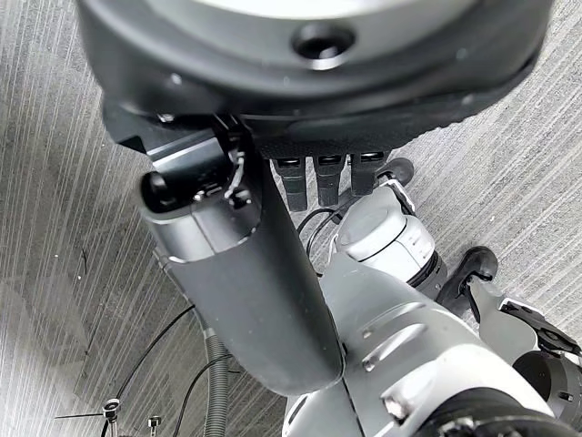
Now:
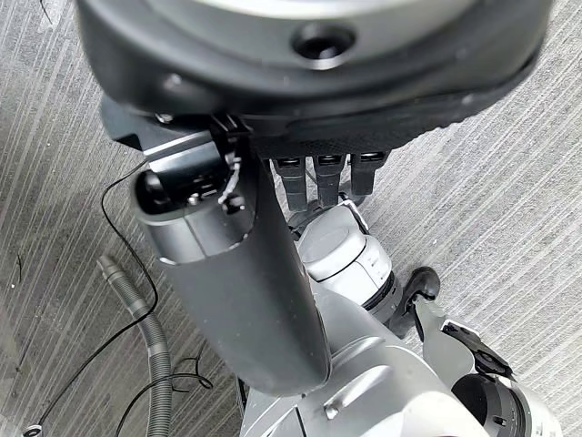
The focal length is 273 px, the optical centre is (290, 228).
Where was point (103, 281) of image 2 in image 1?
[158, 270]
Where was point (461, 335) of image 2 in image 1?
[522, 314]
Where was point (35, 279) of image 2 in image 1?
[99, 271]
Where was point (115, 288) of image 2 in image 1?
[170, 276]
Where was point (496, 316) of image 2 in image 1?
[561, 297]
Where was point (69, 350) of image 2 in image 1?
[131, 335]
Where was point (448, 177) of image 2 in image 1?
[507, 147]
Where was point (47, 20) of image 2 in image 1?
hidden
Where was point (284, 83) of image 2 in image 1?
on the gripper
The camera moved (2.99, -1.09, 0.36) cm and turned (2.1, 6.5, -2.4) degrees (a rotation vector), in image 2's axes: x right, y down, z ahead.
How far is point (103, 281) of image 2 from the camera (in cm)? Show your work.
Same point in image 1: (158, 270)
Lens distortion: small
Without the rotation = (158, 270) rotated by (-2.1, -6.5, 2.4) degrees = (114, 277)
Disparity in x = 114 - 103 = 11 px
Pixels from centre = 114 - 290 = -176 px
Depth = (focal length * move right - pixels from centre * move ahead) / disparity = (273 * 2.99 - (-176) * 0.36) / 11 = (816.27 - (-63.36)) / 11 = 879.63 / 11 = 80.0 cm
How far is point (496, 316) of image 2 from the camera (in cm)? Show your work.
Same point in image 1: (561, 297)
Lens distortion: small
Without the rotation = (561, 297) rotated by (-2.1, -6.5, 2.4) degrees = (505, 310)
Disparity in x = 505 - 496 = 9 px, too small to triangulate
Estimated depth: about 63.6 cm
